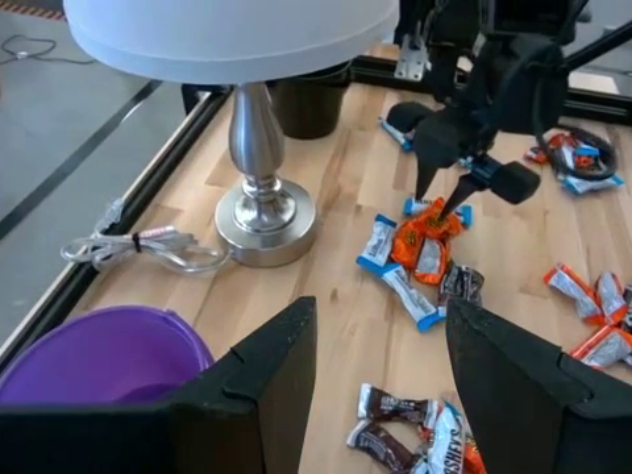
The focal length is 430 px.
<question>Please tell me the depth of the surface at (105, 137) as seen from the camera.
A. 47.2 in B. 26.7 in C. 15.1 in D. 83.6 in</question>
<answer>D</answer>
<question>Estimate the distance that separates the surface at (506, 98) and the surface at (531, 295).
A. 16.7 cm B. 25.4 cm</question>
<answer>B</answer>
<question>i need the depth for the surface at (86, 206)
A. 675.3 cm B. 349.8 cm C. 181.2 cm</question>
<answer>C</answer>
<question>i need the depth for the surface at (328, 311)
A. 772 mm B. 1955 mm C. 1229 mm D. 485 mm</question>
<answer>D</answer>
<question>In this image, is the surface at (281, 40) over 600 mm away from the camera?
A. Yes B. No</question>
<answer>B</answer>
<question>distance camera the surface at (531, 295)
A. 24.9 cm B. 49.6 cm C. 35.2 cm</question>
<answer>B</answer>
